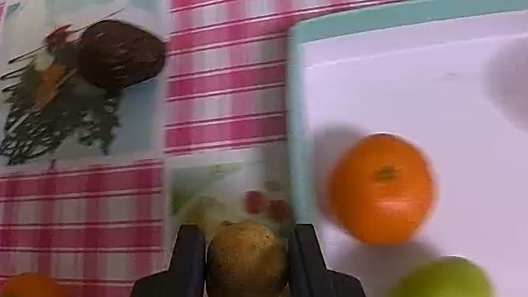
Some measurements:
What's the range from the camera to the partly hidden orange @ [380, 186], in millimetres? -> 139 millimetres
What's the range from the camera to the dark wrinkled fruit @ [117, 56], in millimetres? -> 199 millimetres
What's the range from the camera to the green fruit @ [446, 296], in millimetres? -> 118 millimetres
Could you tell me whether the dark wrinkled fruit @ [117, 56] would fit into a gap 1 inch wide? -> no
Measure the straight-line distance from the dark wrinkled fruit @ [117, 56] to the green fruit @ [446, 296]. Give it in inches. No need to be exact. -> 6 inches
